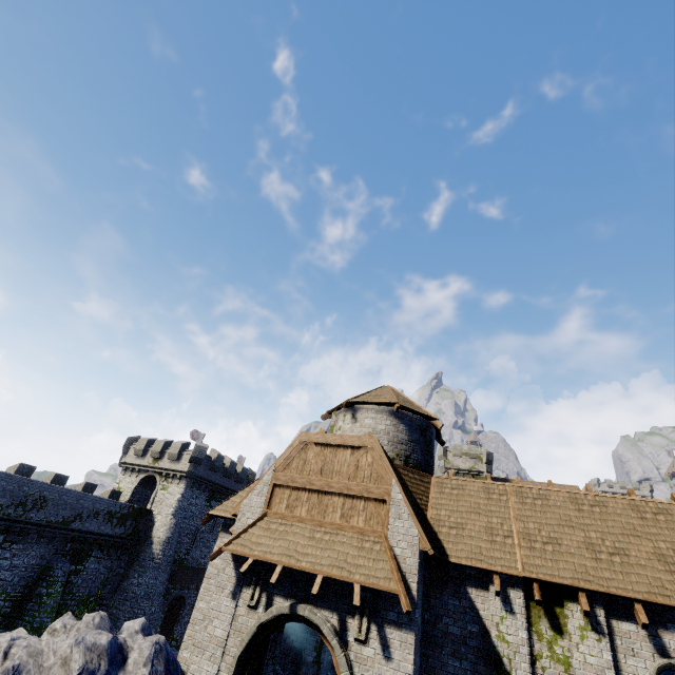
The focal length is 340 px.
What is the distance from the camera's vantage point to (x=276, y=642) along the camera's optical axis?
1236 centimetres

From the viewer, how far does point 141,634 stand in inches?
457

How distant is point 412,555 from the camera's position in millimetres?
9695

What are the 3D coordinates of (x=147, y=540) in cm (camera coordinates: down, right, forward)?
(1914, -1794, 3181)

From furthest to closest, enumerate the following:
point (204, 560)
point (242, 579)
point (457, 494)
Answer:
1. point (204, 560)
2. point (457, 494)
3. point (242, 579)

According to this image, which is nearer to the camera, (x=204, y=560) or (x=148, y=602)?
(x=148, y=602)

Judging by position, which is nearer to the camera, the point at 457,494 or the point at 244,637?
the point at 244,637

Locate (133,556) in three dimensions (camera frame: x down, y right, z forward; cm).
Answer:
(2046, -1908, 3155)

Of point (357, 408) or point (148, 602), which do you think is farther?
point (148, 602)

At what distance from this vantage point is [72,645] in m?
9.16

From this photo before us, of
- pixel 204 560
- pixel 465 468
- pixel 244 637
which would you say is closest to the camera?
pixel 244 637

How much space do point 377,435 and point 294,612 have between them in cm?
750

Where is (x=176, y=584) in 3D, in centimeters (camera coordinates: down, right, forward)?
(2398, -1559, 3272)

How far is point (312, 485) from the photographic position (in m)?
11.8

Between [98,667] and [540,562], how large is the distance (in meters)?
13.2

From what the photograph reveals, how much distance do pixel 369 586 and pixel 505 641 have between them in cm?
457

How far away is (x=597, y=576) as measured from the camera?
10195 millimetres

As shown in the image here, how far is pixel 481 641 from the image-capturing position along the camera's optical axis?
10398 mm

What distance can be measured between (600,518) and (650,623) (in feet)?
9.64

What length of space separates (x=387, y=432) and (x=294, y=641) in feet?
37.0

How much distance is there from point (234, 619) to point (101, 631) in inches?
154

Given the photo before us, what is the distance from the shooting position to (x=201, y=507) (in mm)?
36062

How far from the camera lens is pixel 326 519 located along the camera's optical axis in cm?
1112
